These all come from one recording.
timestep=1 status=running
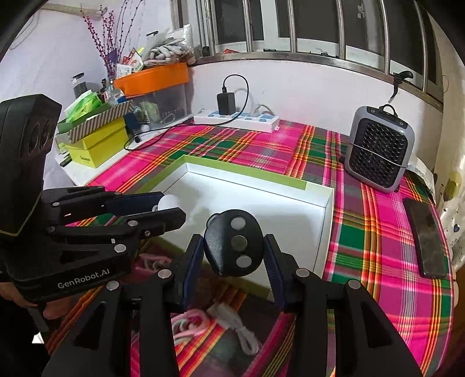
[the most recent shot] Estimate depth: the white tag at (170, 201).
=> ~5.8in
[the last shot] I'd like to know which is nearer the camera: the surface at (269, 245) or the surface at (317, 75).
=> The surface at (269, 245)
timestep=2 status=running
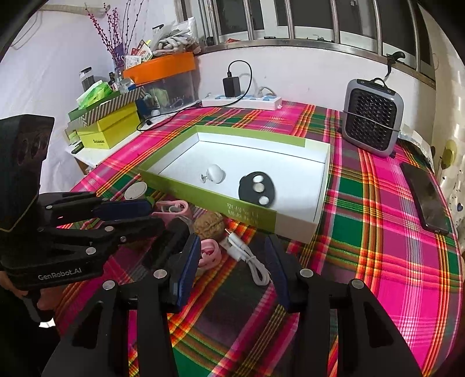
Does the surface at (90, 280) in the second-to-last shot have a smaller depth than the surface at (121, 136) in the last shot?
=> Yes
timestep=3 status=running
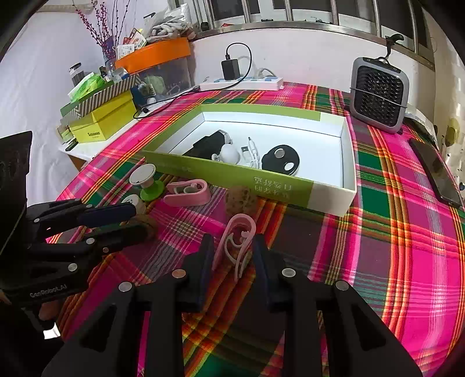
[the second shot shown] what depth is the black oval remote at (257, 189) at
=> ~7.6in
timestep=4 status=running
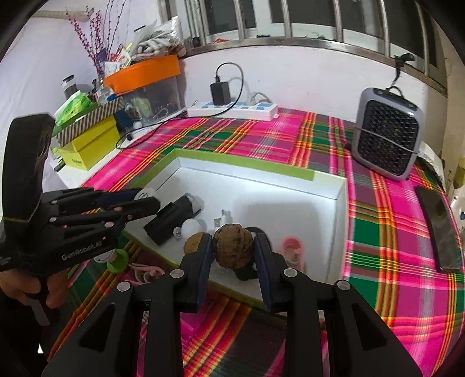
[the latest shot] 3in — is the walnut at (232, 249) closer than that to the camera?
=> No
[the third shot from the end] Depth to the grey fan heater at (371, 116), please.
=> ~8.6in
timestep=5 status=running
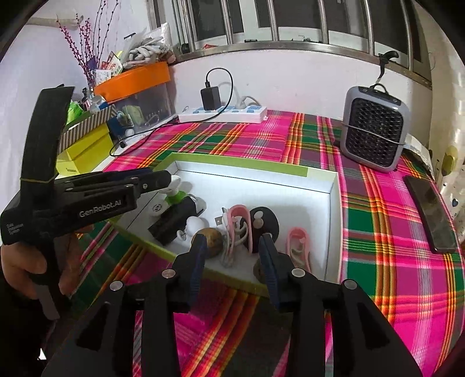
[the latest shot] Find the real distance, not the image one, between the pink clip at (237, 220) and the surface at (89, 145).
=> ~17.8in
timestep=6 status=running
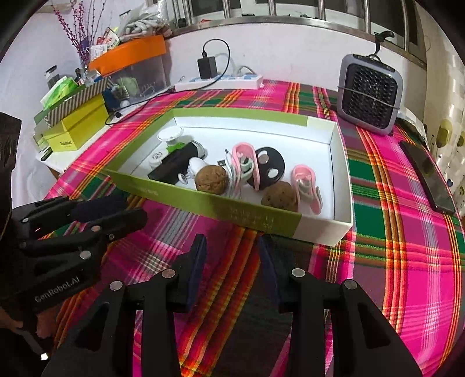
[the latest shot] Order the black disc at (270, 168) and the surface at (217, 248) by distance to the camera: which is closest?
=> The surface at (217, 248)
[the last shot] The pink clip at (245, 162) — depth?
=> ~6.2in
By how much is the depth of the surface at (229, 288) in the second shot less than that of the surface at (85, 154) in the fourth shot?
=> 7.9in
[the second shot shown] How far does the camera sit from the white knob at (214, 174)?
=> ~8.9in
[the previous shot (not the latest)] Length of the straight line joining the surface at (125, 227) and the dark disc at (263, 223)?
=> ~6.9in
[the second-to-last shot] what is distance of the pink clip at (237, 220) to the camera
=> ~6.5in
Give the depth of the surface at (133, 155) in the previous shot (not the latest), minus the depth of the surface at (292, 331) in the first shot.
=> 10.3in
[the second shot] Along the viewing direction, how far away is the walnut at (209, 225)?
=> ~6.5in
